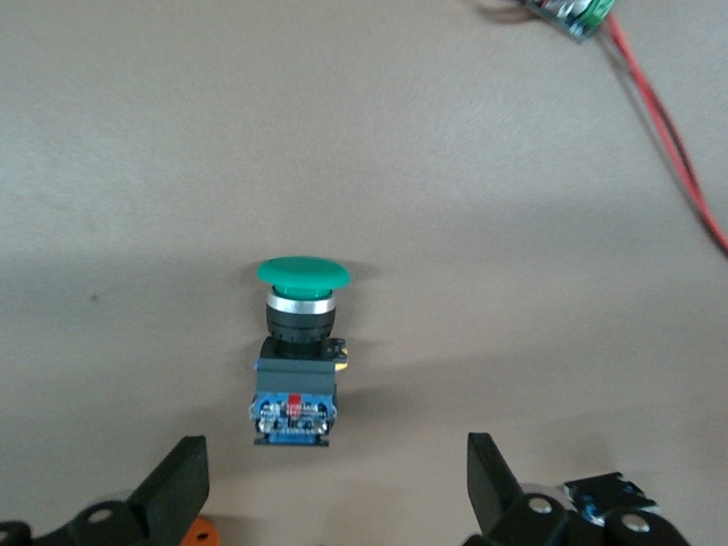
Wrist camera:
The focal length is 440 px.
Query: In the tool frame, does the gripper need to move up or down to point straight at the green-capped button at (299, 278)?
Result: up
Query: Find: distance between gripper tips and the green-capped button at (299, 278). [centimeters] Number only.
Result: 6.6
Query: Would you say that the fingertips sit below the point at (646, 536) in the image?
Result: no
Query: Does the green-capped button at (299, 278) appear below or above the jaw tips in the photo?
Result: above
